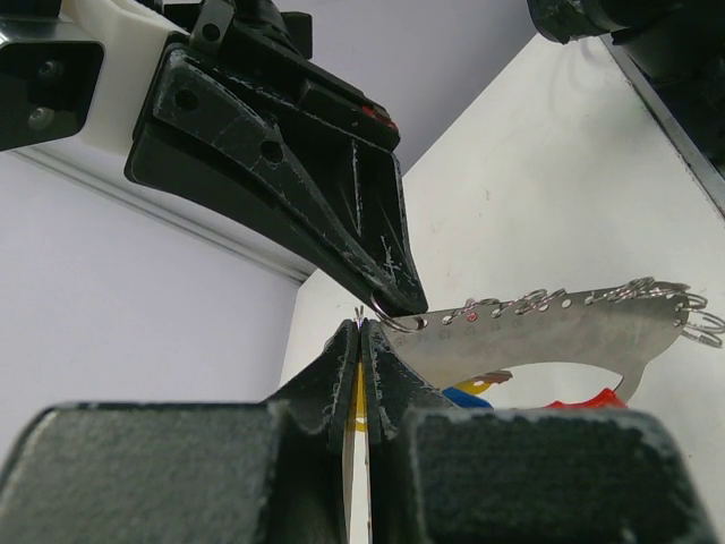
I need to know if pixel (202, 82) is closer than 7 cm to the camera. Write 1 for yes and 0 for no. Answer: 0
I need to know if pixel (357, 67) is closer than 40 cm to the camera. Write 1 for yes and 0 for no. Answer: 0
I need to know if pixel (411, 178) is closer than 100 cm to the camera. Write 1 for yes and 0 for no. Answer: 1
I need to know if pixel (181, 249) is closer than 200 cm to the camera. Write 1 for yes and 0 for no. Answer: 1
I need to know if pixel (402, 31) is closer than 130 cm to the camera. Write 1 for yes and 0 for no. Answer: 1
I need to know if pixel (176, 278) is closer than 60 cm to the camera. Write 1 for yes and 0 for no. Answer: 0
